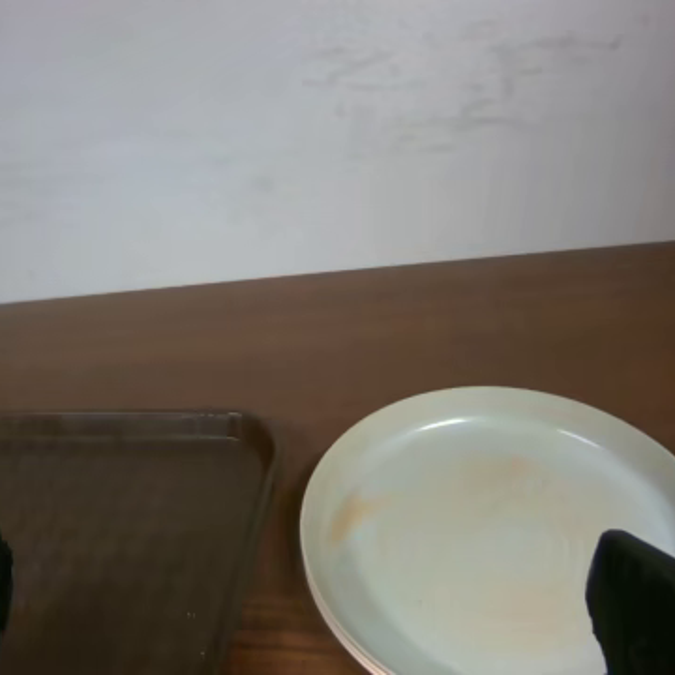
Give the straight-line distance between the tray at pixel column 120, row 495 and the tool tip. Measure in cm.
29.6 cm
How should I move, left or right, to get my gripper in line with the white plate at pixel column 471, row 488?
Right
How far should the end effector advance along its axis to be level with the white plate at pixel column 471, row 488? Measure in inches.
7.4 in
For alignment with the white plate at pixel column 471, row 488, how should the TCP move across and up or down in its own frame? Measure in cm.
9.2 cm right; 13.7 cm down
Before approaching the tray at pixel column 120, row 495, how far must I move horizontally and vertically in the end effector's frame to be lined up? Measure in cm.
10.7 cm left; 16.8 cm down
